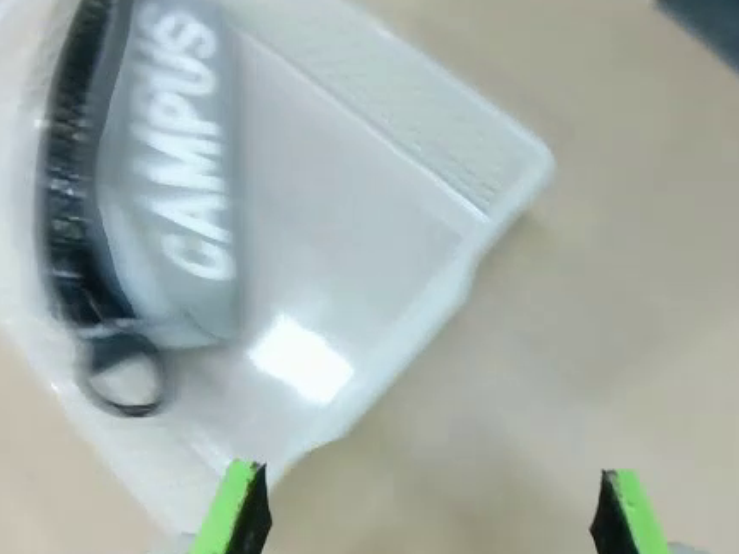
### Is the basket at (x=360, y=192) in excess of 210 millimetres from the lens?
Yes.

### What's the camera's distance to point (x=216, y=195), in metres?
0.279 metres.

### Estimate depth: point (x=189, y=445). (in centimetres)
29.5 centimetres.

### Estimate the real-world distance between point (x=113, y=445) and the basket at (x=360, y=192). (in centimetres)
18.8 centimetres.

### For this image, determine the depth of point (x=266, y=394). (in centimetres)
29.8 centimetres.

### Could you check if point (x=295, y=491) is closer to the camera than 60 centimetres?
Yes.

